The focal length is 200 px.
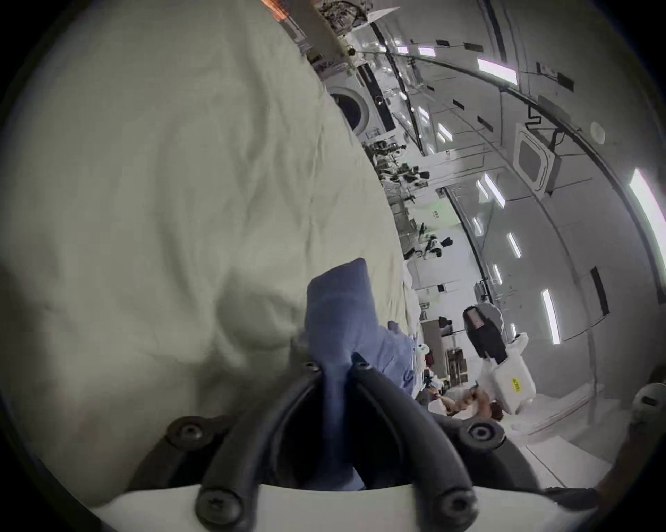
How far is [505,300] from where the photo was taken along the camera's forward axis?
5.613m

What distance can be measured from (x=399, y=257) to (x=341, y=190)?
60.6cm

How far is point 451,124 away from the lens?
566.9 cm

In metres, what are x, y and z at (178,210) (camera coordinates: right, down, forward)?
(-0.080, -0.029, 0.079)

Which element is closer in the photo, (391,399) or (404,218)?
(391,399)

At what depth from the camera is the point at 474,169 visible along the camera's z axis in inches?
213.87

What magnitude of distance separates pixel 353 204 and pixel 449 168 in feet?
24.282

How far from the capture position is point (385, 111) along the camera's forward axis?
110.6 centimetres

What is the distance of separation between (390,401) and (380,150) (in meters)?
7.386

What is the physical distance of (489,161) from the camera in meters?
5.024

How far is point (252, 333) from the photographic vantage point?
0.113m

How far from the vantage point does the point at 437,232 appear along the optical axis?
4.683 meters

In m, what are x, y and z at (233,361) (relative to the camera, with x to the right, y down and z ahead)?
(-0.057, 0.055, 0.096)

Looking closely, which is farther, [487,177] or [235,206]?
[487,177]

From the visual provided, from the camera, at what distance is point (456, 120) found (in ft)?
17.931

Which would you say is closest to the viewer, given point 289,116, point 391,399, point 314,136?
point 391,399

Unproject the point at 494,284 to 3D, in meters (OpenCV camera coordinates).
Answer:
(6.265, 0.689, 5.990)

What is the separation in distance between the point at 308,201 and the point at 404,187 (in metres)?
4.736

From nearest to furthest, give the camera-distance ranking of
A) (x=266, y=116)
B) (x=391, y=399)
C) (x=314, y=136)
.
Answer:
(x=391, y=399), (x=266, y=116), (x=314, y=136)

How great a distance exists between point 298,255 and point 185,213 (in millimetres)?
104

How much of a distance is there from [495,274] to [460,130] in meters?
5.804

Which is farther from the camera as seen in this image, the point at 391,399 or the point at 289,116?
the point at 289,116

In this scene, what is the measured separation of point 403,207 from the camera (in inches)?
186.69
